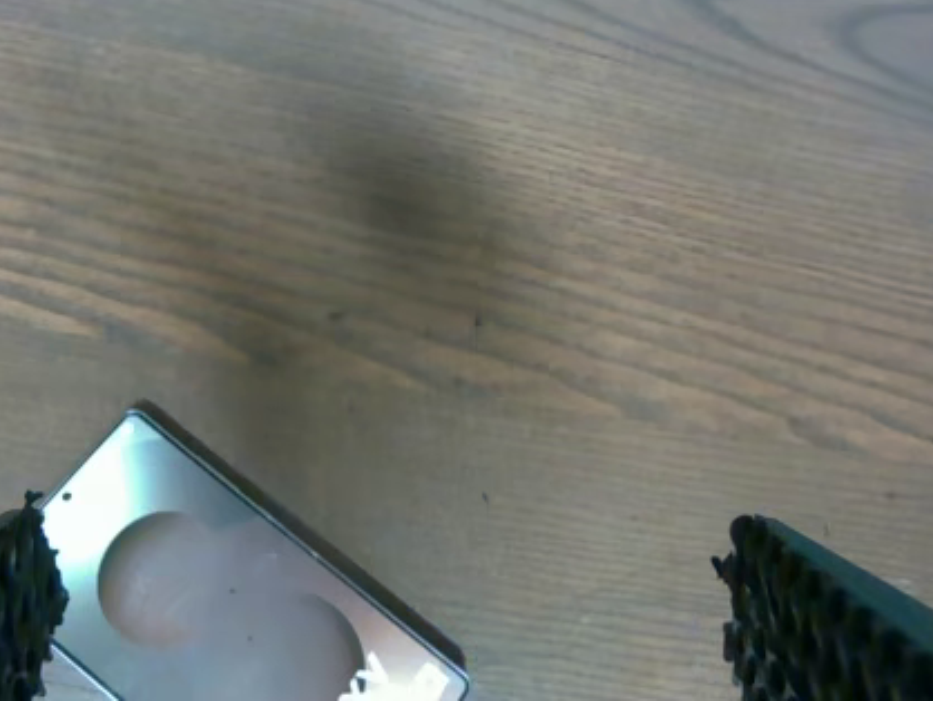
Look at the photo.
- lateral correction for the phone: Left
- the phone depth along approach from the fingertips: 0.111 m
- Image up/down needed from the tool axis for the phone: Down
